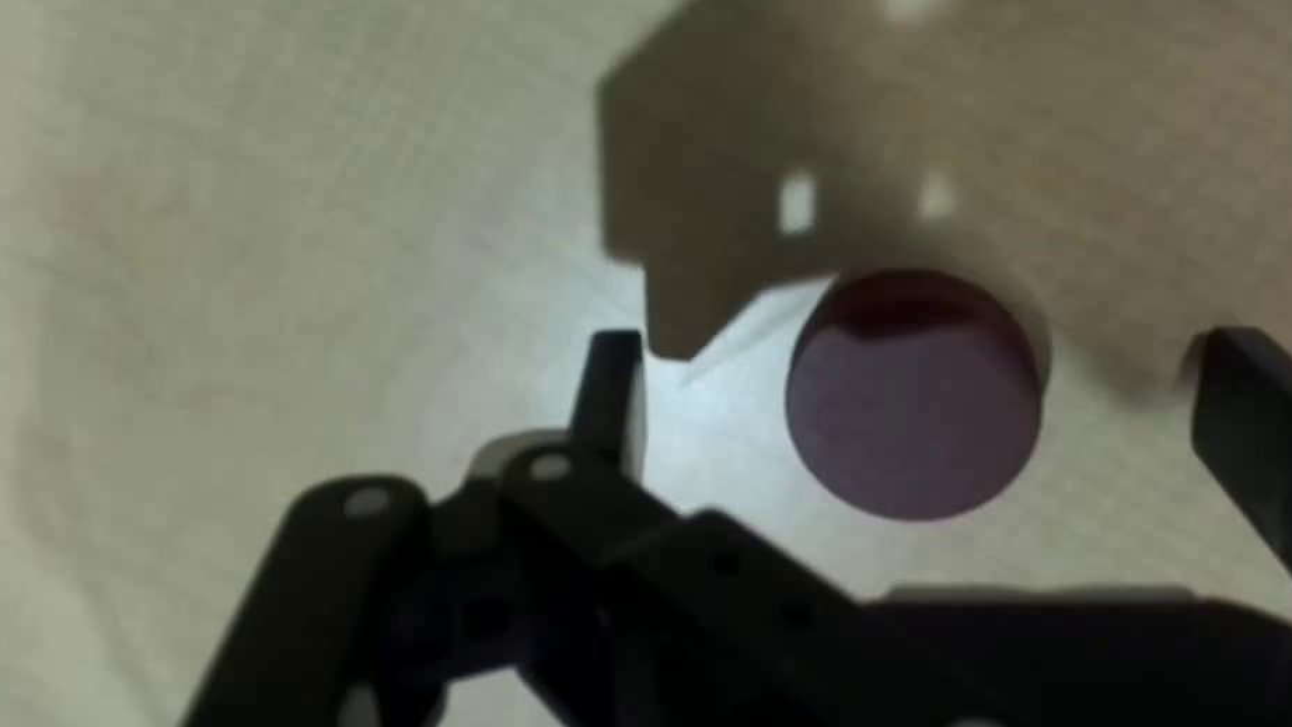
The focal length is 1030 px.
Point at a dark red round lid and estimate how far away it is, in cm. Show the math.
Pixel: (917, 388)
Endpoints: (786, 395), (1041, 395)
Span in the image = 1041 - 786 = 255 px
Real span ≈ 4.0 cm
Distance = focal length * real span / span in the image = 1030 * 4.0 / 255 = 16.2 cm
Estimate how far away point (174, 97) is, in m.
0.18
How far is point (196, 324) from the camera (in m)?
0.19
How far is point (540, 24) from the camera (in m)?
0.16
